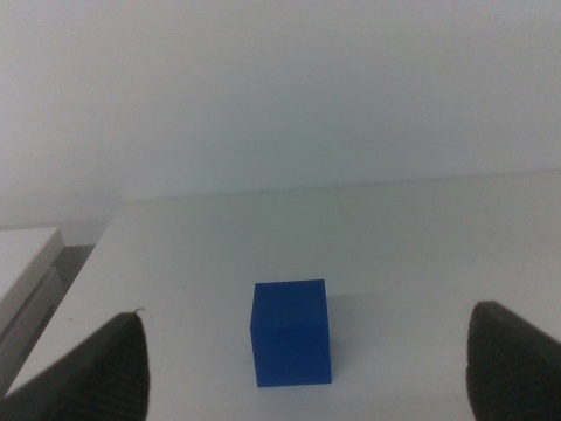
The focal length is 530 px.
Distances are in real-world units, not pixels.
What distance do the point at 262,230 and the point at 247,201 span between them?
7.4 cm

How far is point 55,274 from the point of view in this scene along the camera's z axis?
0.58 m

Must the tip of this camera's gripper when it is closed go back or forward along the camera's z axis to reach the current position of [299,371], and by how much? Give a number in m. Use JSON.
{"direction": "forward", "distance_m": 0.232}

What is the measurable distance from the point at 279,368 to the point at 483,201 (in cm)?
33.1

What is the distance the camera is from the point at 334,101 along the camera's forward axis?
58.6 centimetres

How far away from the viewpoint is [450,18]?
1.795 ft

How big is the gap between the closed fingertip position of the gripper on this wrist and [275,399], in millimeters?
248

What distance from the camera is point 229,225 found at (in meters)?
0.57

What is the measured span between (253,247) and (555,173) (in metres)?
0.37

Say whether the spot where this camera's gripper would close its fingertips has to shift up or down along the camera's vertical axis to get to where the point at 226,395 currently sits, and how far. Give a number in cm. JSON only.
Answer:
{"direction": "down", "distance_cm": 9.3}

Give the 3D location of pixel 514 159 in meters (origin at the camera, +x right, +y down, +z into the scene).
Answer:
(0.274, -0.060, 0.617)

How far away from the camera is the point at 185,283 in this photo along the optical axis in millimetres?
480

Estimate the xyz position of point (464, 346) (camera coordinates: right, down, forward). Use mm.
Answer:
(131, 97, 377)

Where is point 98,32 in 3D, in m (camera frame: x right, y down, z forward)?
(-0.188, -0.185, 0.555)

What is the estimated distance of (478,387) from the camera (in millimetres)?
111

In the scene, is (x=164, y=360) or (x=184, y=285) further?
(x=184, y=285)

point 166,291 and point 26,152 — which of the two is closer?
point 166,291

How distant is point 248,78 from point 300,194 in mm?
146

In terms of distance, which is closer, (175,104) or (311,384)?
(311,384)

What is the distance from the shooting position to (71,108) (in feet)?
1.94

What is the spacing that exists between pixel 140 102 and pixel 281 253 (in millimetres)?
235

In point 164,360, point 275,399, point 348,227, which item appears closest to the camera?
point 275,399

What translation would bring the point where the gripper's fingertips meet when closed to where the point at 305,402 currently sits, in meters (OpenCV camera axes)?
(0.010, 0.094, 0.226)

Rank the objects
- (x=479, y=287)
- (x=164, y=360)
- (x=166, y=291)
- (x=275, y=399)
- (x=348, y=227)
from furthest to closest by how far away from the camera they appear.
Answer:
(x=348, y=227), (x=166, y=291), (x=479, y=287), (x=164, y=360), (x=275, y=399)

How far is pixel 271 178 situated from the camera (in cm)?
62.9

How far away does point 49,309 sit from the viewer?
54.2 centimetres

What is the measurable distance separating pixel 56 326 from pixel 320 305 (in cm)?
23.0
